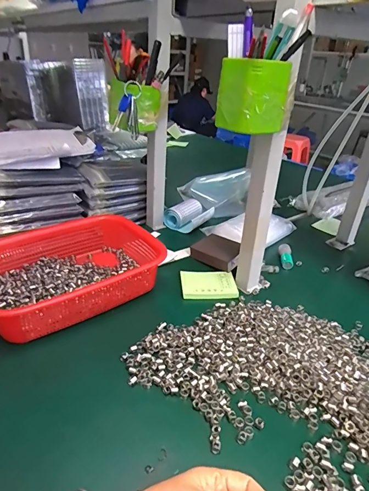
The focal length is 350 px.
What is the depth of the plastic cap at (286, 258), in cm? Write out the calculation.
Opposite edges: (282, 244), (288, 270)
Actual size ≈ 5.4 cm
Size in pixels = √((288 - 282)² + (270 - 244)²) = 27 px
Distance from the camera = focal length · actual size / size in pixels = 350 · 5.4 / 27 = 70.0 cm
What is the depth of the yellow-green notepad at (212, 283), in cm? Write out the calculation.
Opposite edges: (181, 285), (236, 286)
Actual size ≈ 9.9 cm
Size in pixels = √((236 - 181)² + (286 - 285)²) = 55 px
Distance from the camera = focal length · actual size / size in pixels = 350 · 9.9 / 55 = 63.0 cm
